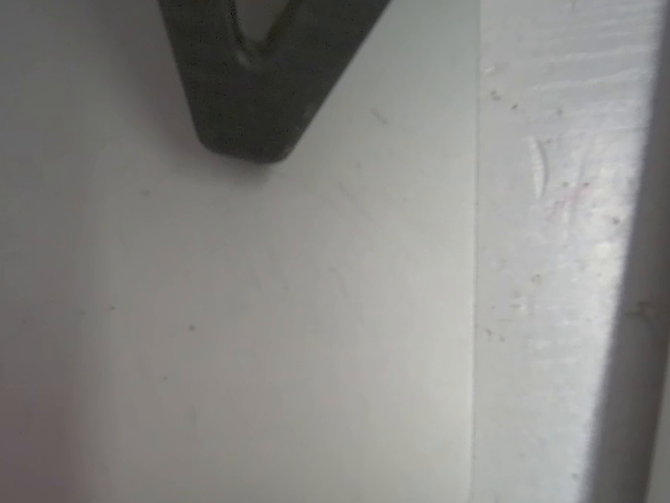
The spot at (609, 266) is how far from the camera in cm?
Its depth is about 10.4 cm.
Work out how far the laptop seen at (59, 302) is from the camera's viewpoint. Measure in cm.
Its depth is about 9.0 cm.
is the spot at (593, 200) nearer to camera compared to the spot at (262, 131)
no
Looking at this photo, what's the depth of the spot at (610, 91) in cm?
Close to 10.8 cm.
How far does the spot at (176, 431) lie from the point of view of this shot in cm?
Depth: 9.0 cm.
More than 20 cm between the camera and the spot at (633, 369)?
no
Distance, the spot at (593, 200) to the spot at (633, 369) in cm?
It's about 3.2 cm.
